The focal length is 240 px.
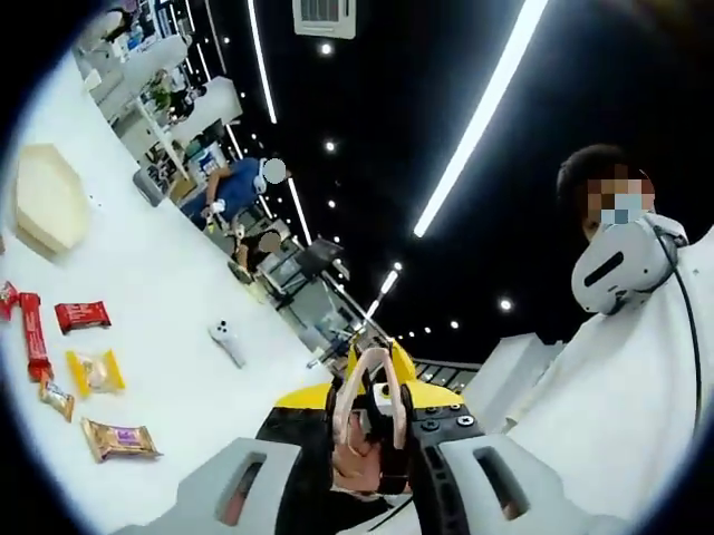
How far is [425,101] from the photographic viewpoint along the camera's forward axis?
186.1cm

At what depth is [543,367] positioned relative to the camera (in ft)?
6.422

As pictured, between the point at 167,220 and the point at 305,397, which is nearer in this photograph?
the point at 305,397

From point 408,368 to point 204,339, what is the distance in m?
0.466

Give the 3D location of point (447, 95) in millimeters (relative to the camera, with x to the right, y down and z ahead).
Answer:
(796, -1679, 1637)

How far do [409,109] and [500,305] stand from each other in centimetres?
284.3

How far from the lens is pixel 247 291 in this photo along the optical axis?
4.294 ft

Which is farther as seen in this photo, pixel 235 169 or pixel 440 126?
pixel 440 126

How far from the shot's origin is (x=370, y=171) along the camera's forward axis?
10.752ft

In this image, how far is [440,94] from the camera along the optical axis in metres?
1.681

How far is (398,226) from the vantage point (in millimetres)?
3711

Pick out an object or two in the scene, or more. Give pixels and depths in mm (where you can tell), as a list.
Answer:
- white table (167, 279): 433 mm
- white controller (227, 341): 493 mm
- red packet (85, 315)
- headset (614, 261)
- yellow packet (96, 371)
- brown-purple packet (119, 439)

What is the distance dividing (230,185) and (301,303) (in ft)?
15.092

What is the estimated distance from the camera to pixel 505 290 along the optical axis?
2.742 meters

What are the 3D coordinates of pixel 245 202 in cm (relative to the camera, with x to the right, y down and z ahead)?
(-82.1, -50.4, 145.9)

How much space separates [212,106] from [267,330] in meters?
5.515

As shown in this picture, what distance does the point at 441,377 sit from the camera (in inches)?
181.44

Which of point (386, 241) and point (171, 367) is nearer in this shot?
point (171, 367)
